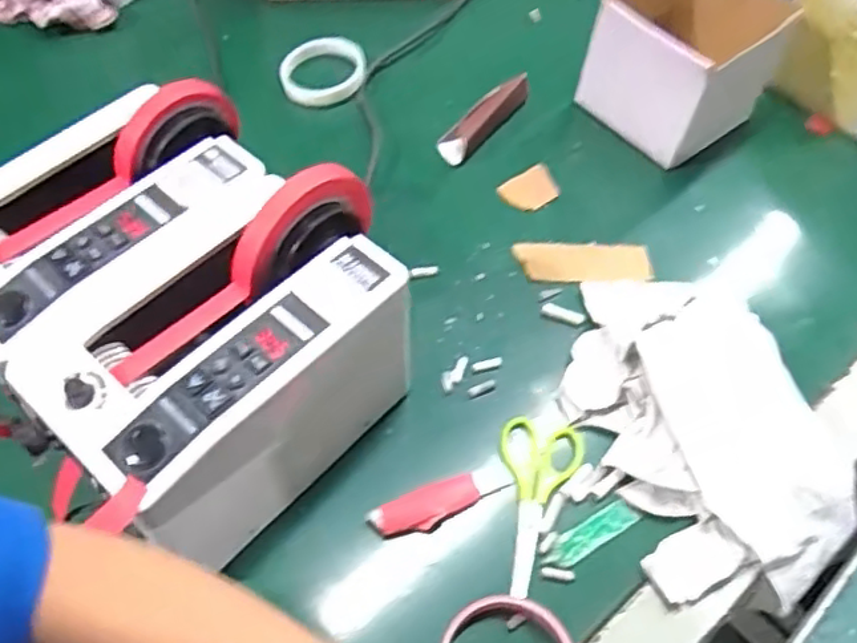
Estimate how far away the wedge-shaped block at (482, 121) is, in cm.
73.1
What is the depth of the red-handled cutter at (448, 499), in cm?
52.7
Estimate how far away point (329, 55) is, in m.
0.768
